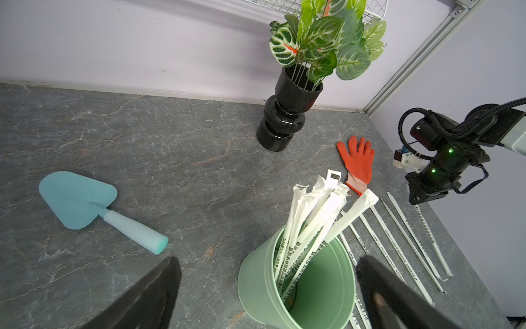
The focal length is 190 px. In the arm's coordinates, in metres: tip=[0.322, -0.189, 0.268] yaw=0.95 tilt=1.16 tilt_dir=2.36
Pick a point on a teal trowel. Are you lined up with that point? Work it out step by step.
Teal trowel: at (85, 205)
Going straight down, the gripper lands at: (209, 300)
Gap right in the picture ≈ -0.210 m
Gap up in the picture ≈ 0.109 m
Picture right, in the arm's axes = (cos(yaw), sin(yaw)) = (cos(0.95), sin(0.95)) = (0.582, 0.813)
Picture up, in the arm's axes = (-sin(yaw), cos(yaw)) = (-0.813, 0.582)
Move = gap right × picture right + gap up × picture up = -0.210 × (0.582, 0.813) + 0.109 × (-0.813, 0.582) = (-0.211, -0.107) m
Goal = tip + move = (0.322, -0.189) + (-0.211, -0.107) = (0.111, -0.296) m
Length of the move = √((-0.211)² + (-0.107)²) = 0.237 m
Lined up (within 0.02 m)? 0.237 ≥ 0.02, so no
